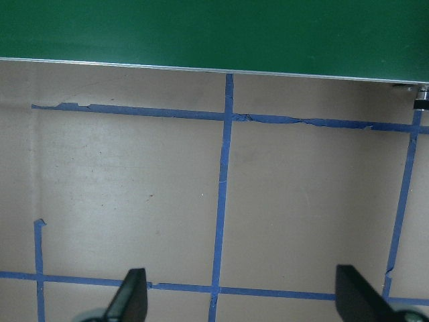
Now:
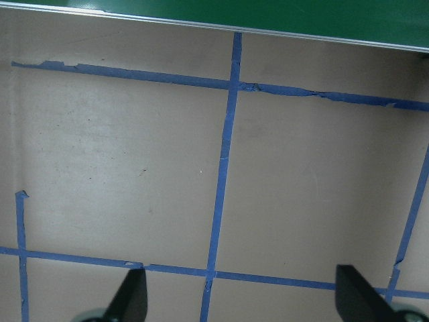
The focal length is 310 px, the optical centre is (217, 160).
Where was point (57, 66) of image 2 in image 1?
[72, 106]
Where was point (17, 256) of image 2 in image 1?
[35, 281]
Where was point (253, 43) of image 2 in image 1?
[243, 81]
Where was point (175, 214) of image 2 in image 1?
[181, 234]
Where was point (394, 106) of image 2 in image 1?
[371, 128]
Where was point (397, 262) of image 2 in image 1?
[388, 271]
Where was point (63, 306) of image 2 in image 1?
out of view
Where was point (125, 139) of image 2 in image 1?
[133, 168]
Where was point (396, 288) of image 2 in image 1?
[390, 295]
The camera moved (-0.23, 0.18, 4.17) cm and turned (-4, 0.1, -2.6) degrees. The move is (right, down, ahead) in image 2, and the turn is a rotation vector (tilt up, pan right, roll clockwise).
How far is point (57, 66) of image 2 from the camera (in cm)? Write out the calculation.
Match in image 1: (72, 106)
Lens distortion: small
Without the rotation = (72, 106) rotated by (4, -0.1, 2.6) degrees = (72, 77)
Parallax in x = 72 - 57 = 15 px
Pixels from centre = 72 - 217 = -145 px
Depth = (focal length * move right - pixels from centre * move ahead) / parallax = (310 * (-0.23) - (-145) * 4.17) / 15 = (-71.3 - (-604.65)) / 15 = 533.35 / 15 = 35.6 cm
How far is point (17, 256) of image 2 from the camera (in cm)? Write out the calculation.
Match in image 1: (35, 281)
Lens distortion: small
Without the rotation = (35, 281) rotated by (4, -0.1, 2.6) degrees = (34, 249)
Parallax in x = 34 - 17 = 17 px
Pixels from centre = 34 - 217 = -183 px
Depth = (focal length * move right - pixels from centre * move ahead) / parallax = (310 * (-0.23) - (-183) * 4.17) / 17 = (-71.3 - (-763.11)) / 17 = 691.81 / 17 = 40.7 cm
